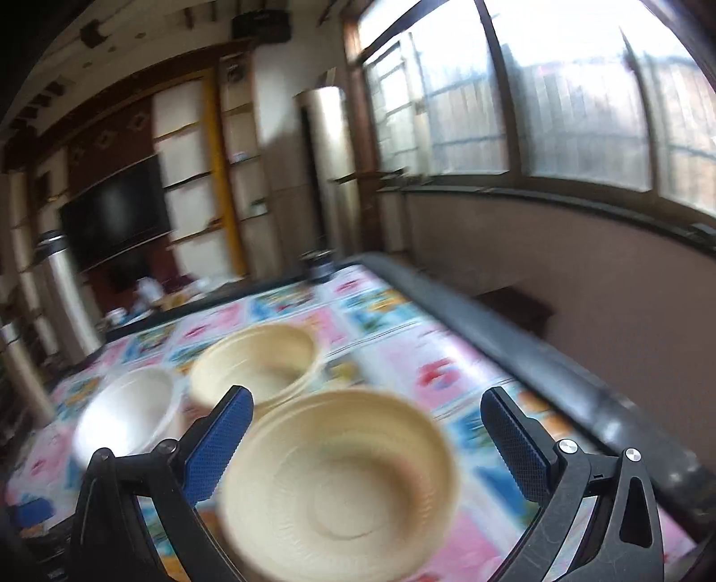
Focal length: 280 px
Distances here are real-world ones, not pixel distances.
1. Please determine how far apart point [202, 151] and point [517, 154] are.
Roughly 229 cm
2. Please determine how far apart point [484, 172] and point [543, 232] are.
Roughly 56 cm
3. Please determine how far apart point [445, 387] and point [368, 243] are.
Roughly 148 cm
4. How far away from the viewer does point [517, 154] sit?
Roughly 92 cm
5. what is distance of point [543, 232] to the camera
Roughly 83 cm
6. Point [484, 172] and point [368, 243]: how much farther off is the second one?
Roughly 45 cm
